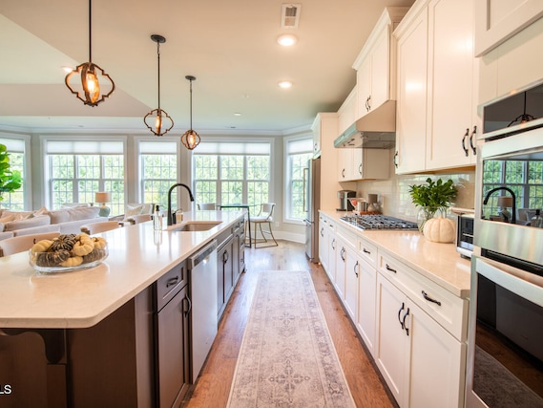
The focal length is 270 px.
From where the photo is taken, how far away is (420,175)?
7.67 feet

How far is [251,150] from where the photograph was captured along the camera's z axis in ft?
22.0

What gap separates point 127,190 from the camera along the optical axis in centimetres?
678

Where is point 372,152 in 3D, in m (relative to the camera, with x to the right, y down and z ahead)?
(1.15, -0.58, 2.99)

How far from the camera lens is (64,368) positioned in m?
1.07

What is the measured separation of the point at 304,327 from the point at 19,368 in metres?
1.89

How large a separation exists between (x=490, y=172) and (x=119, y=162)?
753 centimetres

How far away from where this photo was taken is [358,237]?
7.02 ft

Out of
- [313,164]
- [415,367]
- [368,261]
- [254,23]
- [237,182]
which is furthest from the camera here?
[237,182]

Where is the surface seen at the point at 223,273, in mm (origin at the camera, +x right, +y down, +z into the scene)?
(-453, 670, 2614)

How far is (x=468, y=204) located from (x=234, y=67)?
2.78 meters

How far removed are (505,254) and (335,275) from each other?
2.38m

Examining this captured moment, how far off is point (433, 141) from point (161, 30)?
8.07 feet

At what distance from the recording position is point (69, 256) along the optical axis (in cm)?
119

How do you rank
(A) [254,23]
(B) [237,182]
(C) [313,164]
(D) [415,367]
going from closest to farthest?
(D) [415,367]
(A) [254,23]
(C) [313,164]
(B) [237,182]

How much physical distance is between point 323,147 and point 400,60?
225 cm

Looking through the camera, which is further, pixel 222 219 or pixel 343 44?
pixel 222 219

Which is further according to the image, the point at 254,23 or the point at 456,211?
the point at 254,23

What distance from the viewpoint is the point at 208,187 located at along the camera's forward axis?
22.3 ft

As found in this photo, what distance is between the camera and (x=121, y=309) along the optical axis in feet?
3.48

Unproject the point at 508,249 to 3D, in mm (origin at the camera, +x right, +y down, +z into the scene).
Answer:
(649, 125, 704)

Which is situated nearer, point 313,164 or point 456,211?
point 456,211

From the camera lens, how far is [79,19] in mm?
2347
